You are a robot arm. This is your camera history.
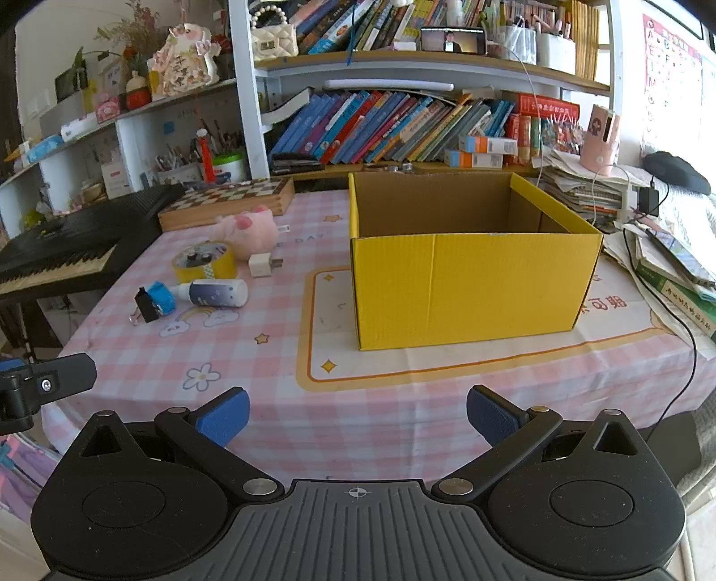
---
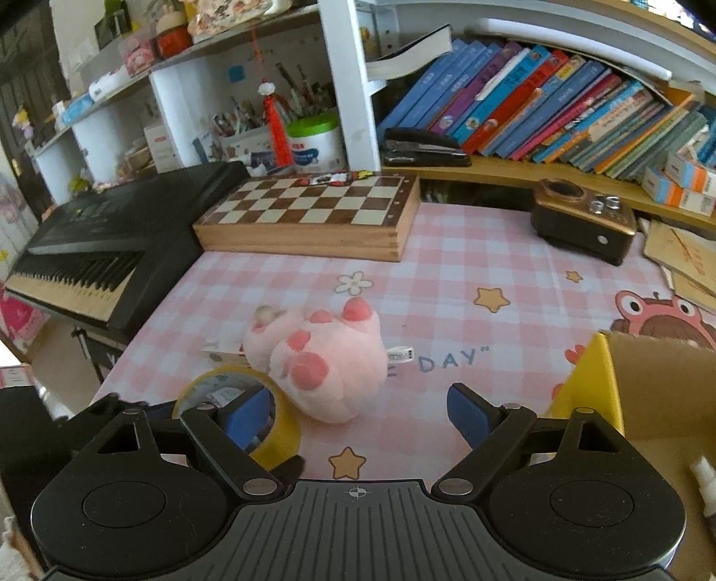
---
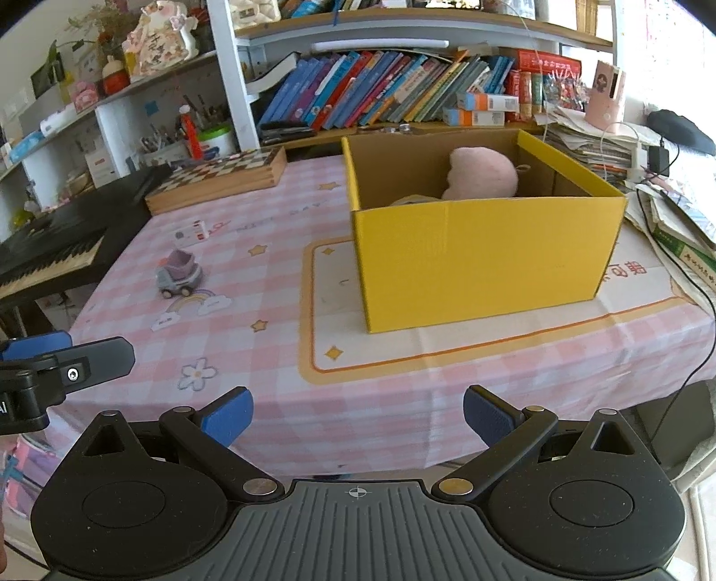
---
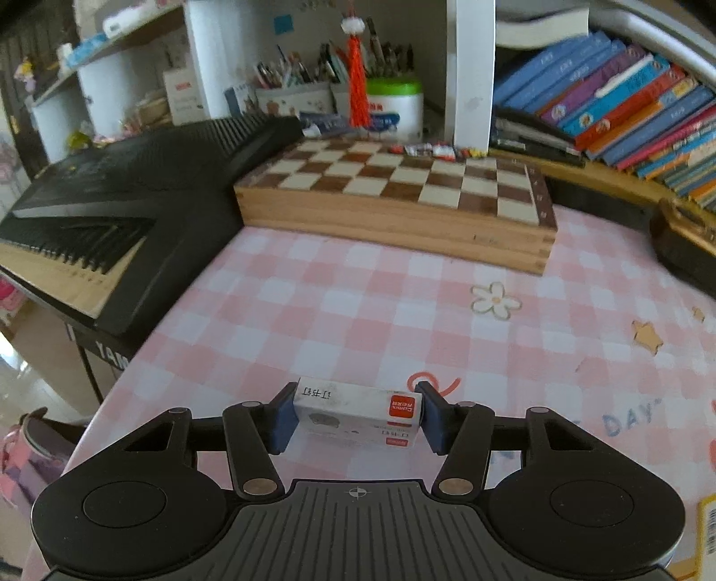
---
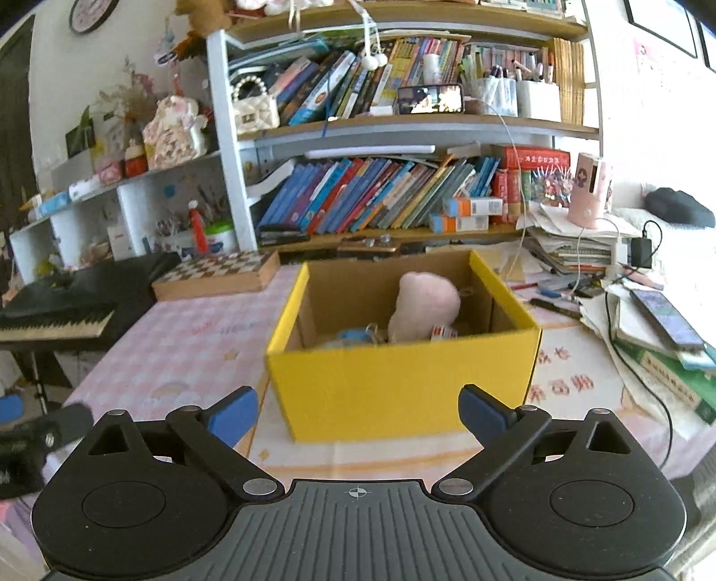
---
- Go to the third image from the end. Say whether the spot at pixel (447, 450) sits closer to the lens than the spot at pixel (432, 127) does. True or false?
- true
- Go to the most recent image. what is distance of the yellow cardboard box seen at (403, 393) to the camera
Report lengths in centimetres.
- 28.6 cm
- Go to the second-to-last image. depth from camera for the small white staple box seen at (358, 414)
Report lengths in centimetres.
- 11.5 cm
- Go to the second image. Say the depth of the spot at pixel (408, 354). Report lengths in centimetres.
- 27.3 cm
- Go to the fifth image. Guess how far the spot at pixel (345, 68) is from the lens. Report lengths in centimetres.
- 63.9 cm
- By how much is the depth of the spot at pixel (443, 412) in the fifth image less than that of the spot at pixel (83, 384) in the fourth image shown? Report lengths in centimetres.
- 67.7 cm
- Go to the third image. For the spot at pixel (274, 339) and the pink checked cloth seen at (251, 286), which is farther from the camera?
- the pink checked cloth seen at (251, 286)
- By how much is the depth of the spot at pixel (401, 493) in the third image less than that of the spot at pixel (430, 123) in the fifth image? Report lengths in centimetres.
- 61.8 cm
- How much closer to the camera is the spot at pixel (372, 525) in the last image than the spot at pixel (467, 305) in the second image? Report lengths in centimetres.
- 25.9 cm
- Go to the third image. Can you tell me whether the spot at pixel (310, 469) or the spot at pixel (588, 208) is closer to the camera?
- the spot at pixel (588, 208)
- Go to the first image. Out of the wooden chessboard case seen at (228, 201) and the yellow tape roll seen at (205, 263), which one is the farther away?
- the wooden chessboard case
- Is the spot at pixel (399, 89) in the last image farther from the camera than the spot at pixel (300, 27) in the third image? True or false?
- true
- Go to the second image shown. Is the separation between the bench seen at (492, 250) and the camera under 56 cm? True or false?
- true
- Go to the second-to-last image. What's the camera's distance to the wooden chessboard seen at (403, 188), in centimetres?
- 25.9 cm
